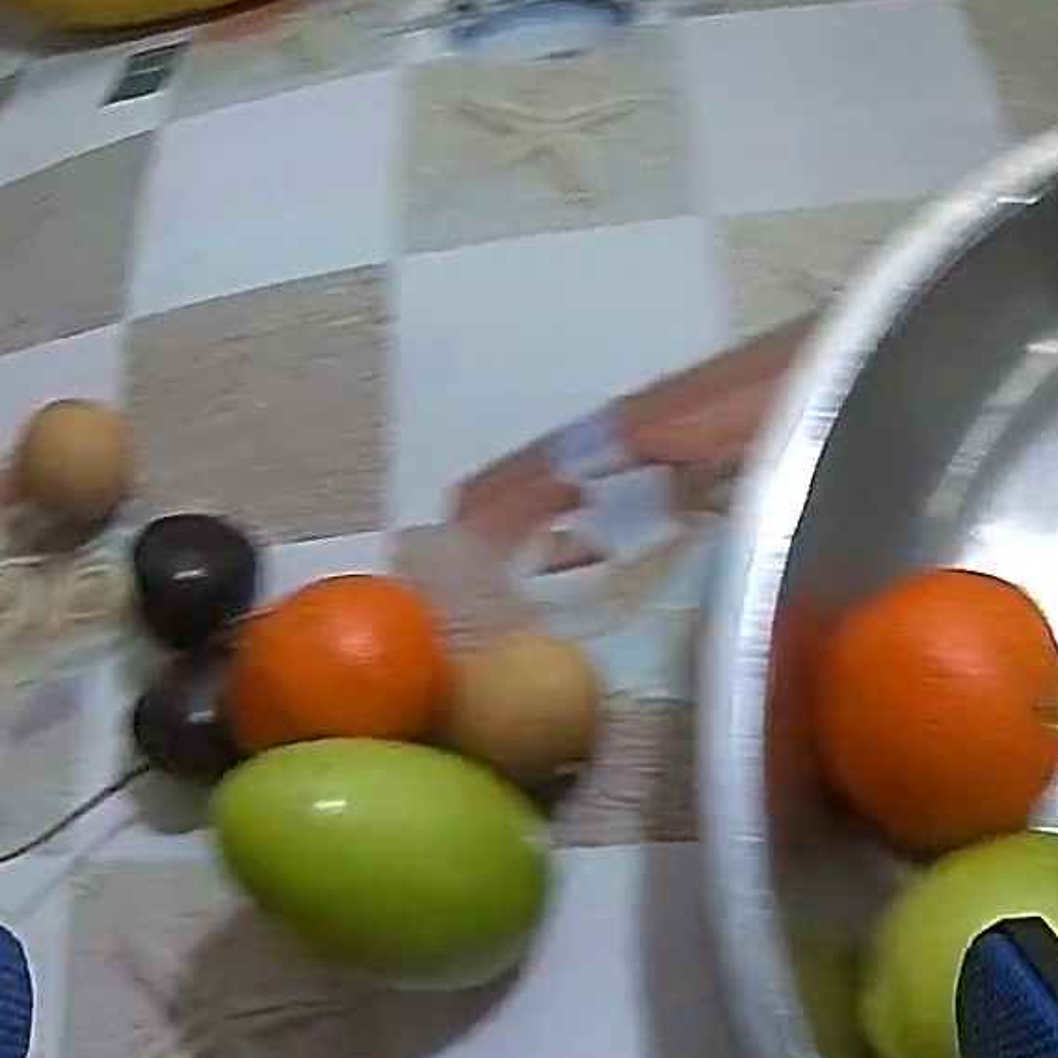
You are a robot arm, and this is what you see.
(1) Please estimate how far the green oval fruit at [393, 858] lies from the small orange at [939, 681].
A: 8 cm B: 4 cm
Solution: A: 8 cm
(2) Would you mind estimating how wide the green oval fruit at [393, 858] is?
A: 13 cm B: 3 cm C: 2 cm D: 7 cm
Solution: B: 3 cm
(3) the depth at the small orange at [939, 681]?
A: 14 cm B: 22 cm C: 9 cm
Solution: A: 14 cm
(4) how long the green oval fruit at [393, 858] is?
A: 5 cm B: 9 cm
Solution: A: 5 cm
